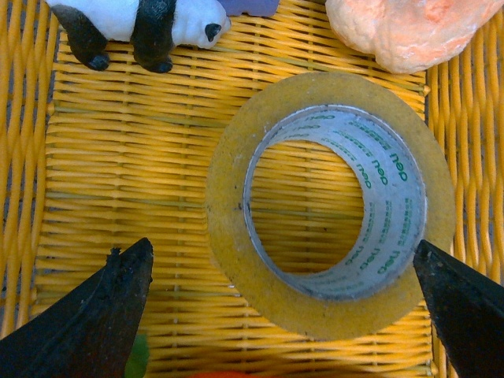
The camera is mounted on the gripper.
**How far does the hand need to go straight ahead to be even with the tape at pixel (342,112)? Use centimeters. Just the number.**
5.3

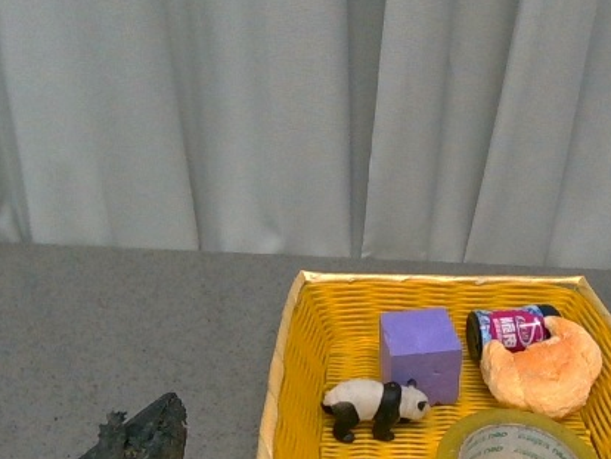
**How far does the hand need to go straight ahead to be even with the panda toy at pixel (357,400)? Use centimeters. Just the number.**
26.8

